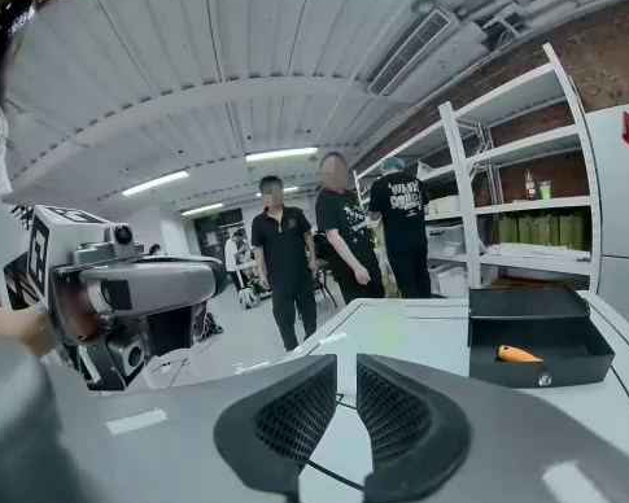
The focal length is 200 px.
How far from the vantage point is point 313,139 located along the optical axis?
360.6 cm

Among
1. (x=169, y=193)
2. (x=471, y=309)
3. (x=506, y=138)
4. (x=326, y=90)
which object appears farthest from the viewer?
(x=169, y=193)

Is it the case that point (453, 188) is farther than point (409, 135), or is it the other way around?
point (409, 135)

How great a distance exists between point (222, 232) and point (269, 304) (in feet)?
10.681

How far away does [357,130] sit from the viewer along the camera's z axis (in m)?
3.435

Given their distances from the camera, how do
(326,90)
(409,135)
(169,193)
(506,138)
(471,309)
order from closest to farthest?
1. (471,309)
2. (506,138)
3. (326,90)
4. (409,135)
5. (169,193)

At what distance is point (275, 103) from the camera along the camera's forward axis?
2300 millimetres

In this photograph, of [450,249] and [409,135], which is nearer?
[450,249]

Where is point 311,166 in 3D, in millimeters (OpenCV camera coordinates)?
(-108, -2234, 4950)

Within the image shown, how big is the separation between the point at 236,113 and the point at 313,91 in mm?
1124

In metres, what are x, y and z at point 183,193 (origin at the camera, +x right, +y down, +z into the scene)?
(-3.456, -1.489, 4.678)

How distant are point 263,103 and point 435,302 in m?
2.946

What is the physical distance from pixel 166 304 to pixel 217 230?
621.1 cm

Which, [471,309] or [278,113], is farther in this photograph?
[278,113]

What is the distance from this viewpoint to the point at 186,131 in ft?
7.804

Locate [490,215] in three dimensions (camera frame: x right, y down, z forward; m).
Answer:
(1.852, -0.396, 1.560)

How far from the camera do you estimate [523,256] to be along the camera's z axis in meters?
0.982

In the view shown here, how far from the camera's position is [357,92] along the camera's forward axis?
201.8cm

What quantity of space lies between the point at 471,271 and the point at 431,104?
2251 mm

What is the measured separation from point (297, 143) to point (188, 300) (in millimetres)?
4149

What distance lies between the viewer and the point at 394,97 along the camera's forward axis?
77.33 inches

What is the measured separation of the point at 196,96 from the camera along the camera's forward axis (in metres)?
1.669

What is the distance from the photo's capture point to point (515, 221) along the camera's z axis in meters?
1.127
